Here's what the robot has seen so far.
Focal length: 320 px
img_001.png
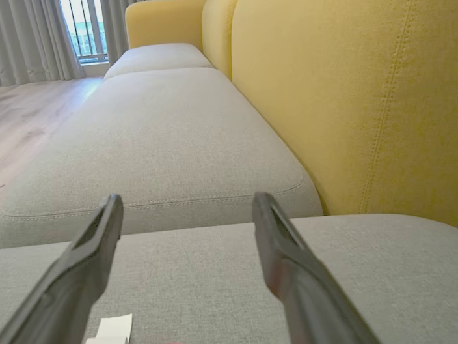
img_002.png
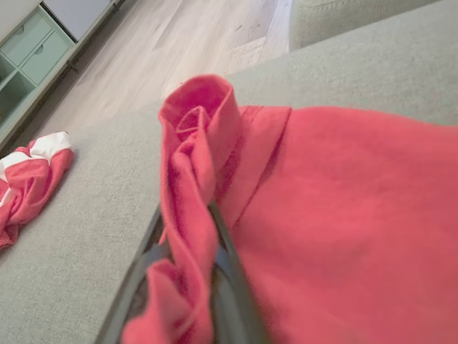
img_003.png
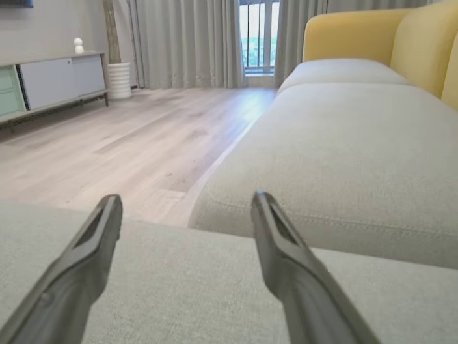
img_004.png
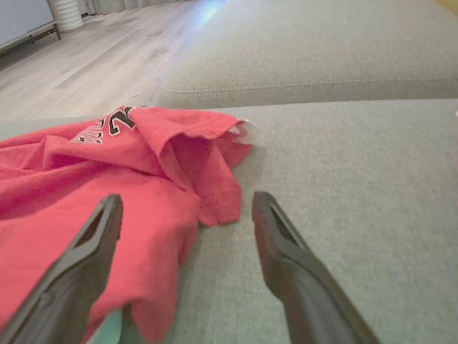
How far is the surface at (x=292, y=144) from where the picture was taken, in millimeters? 274
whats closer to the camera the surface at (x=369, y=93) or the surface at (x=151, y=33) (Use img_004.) surface at (x=369, y=93)
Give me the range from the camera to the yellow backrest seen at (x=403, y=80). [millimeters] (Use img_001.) 429
